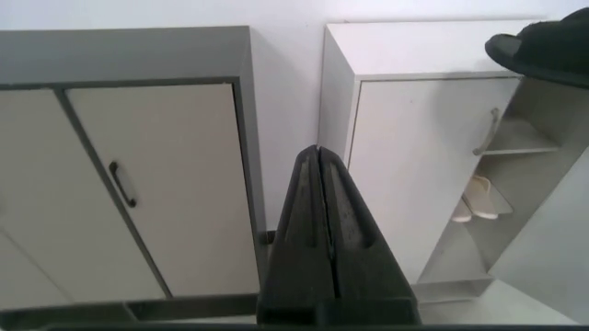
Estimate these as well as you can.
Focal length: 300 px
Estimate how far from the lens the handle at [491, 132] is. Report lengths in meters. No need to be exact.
approximately 0.52 meters
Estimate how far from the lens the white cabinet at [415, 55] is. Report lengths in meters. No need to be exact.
approximately 0.50 meters
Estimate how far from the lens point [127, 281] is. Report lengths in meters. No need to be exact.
approximately 0.76 meters
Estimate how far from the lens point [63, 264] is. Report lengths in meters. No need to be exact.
approximately 0.71 meters
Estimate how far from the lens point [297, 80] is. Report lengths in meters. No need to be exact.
approximately 0.74 meters
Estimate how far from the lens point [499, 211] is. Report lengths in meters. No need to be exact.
approximately 0.80 meters
